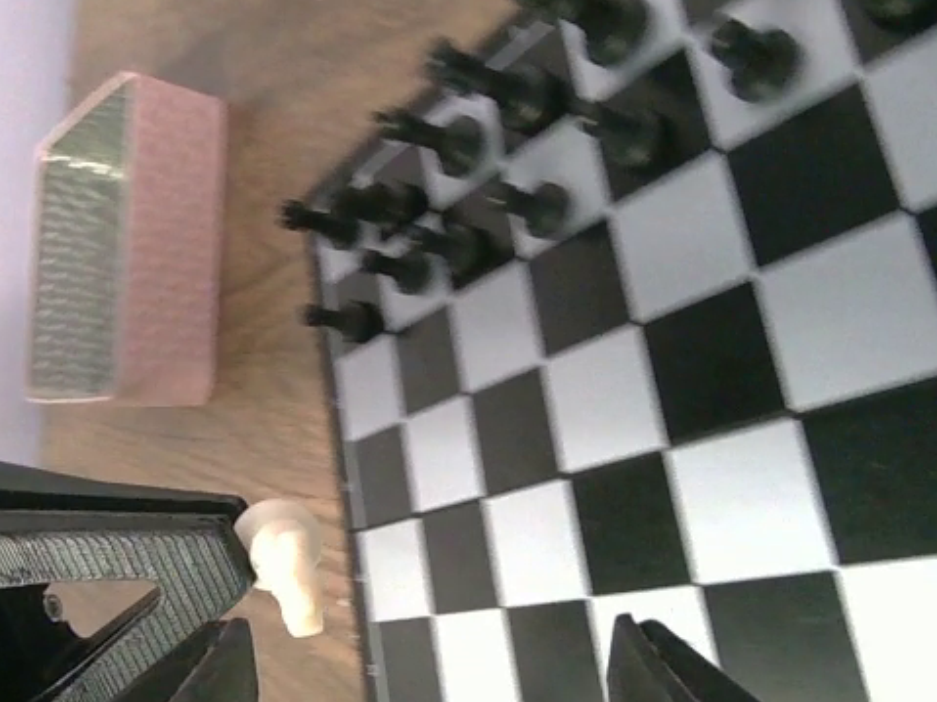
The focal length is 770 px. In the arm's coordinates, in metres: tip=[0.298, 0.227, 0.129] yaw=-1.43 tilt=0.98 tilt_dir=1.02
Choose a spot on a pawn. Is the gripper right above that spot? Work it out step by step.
Pawn: at (763, 57)
Where the gripper would land: (789, 591)
Gap right in the image ≈ 0.006 m (measured in the arm's xy plane; from this camera angle, the point appears left of the landing spot)
Gap up in the image ≈ 0.114 m
Image right, in the arm's axes = (cos(yaw), sin(yaw)) = (cos(-1.43), sin(-1.43)) = (0.140, -0.990)
Image up, in the arm's axes = (-sin(yaw), cos(yaw)) = (0.990, 0.140)
Move = gap right * image right + gap up * image up = 0.006 * (0.140, -0.990) + 0.114 * (0.990, 0.140) = (0.114, 0.010) m
Goal = tip + move = (0.298, 0.227) + (0.114, 0.010) = (0.412, 0.237) m
Distance to move = sqrt(0.114^2 + 0.010^2) = 0.114 m
Lined up (within 0.02 m)? 0.114 >= 0.02, so no
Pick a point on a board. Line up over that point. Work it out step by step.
Board: at (738, 413)
Where the gripper would land: (789, 591)
Gap right in the image ≈ -0.009 m
Gap up in the image ≈ 0.039 m
Image right, in the arm's axes = (cos(yaw), sin(yaw)) = (cos(-1.43), sin(-1.43)) = (0.140, -0.990)
Image up, in the arm's axes = (-sin(yaw), cos(yaw)) = (0.990, 0.140)
Move = gap right * image right + gap up * image up = -0.009 * (0.140, -0.990) + 0.039 * (0.990, 0.140) = (0.037, 0.014) m
Goal = tip + move = (0.298, 0.227) + (0.037, 0.014) = (0.335, 0.241) m
Distance to move = sqrt(0.037^2 + 0.014^2) = 0.040 m
Already lined up (within 0.02 m)? 0.040 >= 0.02, so no
